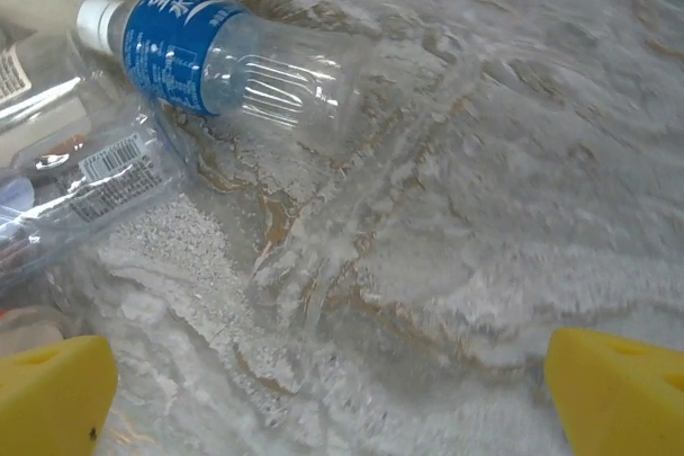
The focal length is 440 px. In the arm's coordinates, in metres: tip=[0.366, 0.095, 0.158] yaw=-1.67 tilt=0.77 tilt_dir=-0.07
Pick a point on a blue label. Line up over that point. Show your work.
Blue label: at (174, 23)
Going straight down, the gripper lands at: (339, 344)
Gap right in the image ≈ -0.074 m
Gap up in the image ≈ 0.148 m
Image right, in the arm's axes = (cos(yaw), sin(yaw)) = (cos(-1.67), sin(-1.67)) = (-0.099, -0.995)
Image up, in the arm's axes = (-sin(yaw), cos(yaw)) = (0.995, -0.099)
Move = gap right × image right + gap up × image up = -0.074 × (-0.099, -0.995) + 0.148 × (0.995, -0.099) = (0.155, 0.059) m
Goal = tip + move = (0.366, 0.095) + (0.155, 0.059) = (0.521, 0.154) m
Length of the move = √(0.155² + 0.059²) = 0.166 m
Lined up before the move (within 0.02 m)? 0.166 ≥ 0.02, so no
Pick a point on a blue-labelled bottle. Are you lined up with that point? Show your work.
Blue-labelled bottle: at (195, 51)
Going straight down, the gripper lands at: (339, 344)
Gap right in the image ≈ -0.065 m
Gap up in the image ≈ 0.133 m
Image right, in the arm's axes = (cos(yaw), sin(yaw)) = (cos(-1.67), sin(-1.67)) = (-0.099, -0.995)
Image up, in the arm's axes = (-sin(yaw), cos(yaw)) = (0.995, -0.099)
Move = gap right × image right + gap up × image up = -0.065 × (-0.099, -0.995) + 0.133 × (0.995, -0.099) = (0.139, 0.052) m
Goal = tip + move = (0.366, 0.095) + (0.139, 0.052) = (0.505, 0.147) m
Length of the move = √(0.139² + 0.052²) = 0.148 m
Lined up (within 0.02 m)? 0.148 ≥ 0.02, so no
